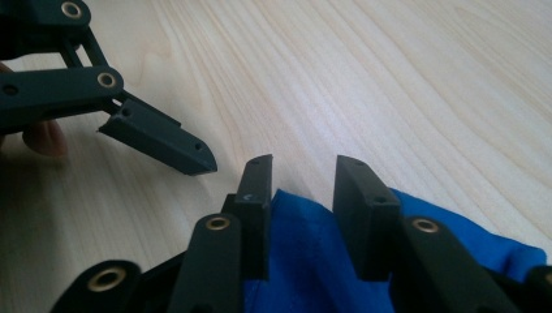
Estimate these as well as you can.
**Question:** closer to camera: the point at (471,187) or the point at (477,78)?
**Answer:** That's the point at (471,187).

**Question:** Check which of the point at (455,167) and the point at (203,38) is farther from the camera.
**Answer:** The point at (203,38) is more distant.

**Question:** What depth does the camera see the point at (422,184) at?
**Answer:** Around 4.9 inches.

